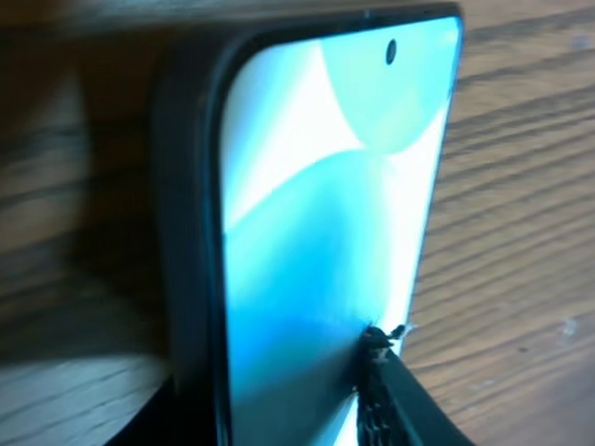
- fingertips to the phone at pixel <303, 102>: 0.06 m
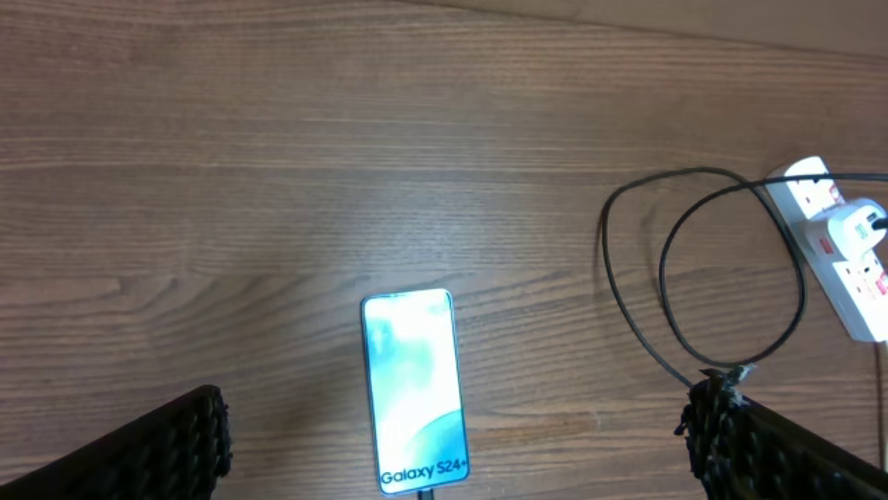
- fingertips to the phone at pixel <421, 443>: 0.30 m
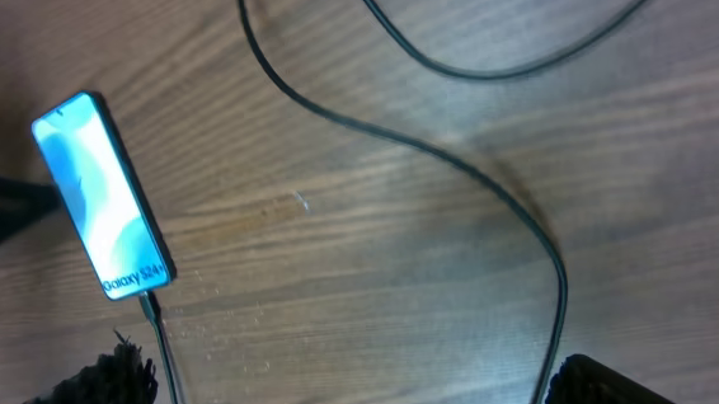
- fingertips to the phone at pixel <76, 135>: 0.33 m
